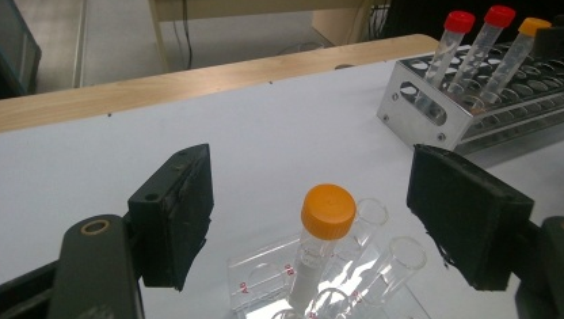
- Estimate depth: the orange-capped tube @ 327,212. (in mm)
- Somewhere near 113 millimetres.
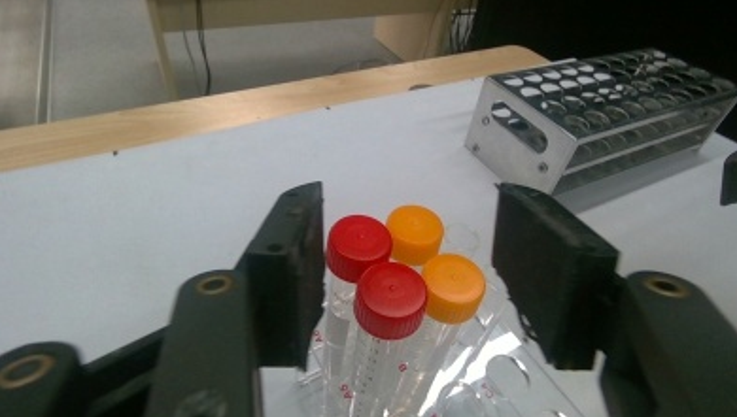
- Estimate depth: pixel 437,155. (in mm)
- Somewhere near 386 millimetres.
